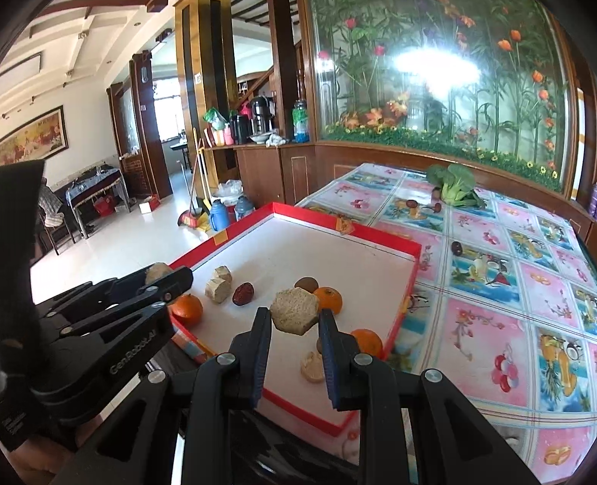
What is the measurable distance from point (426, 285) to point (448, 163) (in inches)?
46.17

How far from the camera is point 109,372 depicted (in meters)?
0.06

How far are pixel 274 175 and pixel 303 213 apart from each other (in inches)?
51.23

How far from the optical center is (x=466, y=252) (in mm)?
314

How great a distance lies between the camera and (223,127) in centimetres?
169.1

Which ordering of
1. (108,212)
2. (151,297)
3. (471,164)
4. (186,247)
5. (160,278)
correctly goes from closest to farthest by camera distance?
(151,297) → (160,278) → (471,164) → (186,247) → (108,212)

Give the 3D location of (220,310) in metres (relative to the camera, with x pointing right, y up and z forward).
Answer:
(-0.085, -0.073, 0.238)

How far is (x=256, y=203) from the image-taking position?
6.023 feet

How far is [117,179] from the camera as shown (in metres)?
2.60

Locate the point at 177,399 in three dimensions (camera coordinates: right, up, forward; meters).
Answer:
(-0.041, -0.053, 0.059)

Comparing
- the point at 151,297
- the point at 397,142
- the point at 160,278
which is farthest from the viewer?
the point at 397,142

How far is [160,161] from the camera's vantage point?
117.60 inches

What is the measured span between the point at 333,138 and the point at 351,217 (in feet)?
4.04

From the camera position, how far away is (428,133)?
1.15 meters

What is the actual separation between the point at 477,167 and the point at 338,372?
56.69 inches

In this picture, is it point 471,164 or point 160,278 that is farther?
point 471,164

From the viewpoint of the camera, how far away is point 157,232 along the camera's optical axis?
2.13 m

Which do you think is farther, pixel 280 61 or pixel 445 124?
pixel 280 61

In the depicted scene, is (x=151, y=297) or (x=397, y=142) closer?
(x=151, y=297)

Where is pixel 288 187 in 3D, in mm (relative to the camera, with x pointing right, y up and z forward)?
(-67, 393, 1642)

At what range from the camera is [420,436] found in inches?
1.82

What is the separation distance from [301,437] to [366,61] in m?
1.65

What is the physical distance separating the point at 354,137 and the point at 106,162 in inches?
180.24
